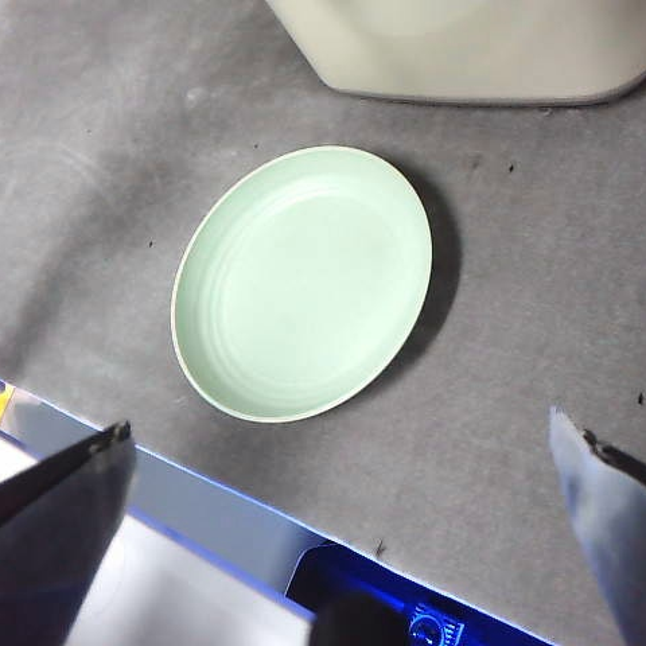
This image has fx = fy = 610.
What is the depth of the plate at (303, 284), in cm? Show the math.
Real size ≈ 19.6 cm
Edge pixels: (218, 409), (384, 161)
Size in the image = √((384 − 218)² + (409 − 161)²) = 298 px
Depth = focal length × real size ÷ size in the image = 610 × 19.6 ÷ 298 = 40.1 cm
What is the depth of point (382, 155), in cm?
43.5
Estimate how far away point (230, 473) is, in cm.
40.3
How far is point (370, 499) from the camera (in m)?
0.36
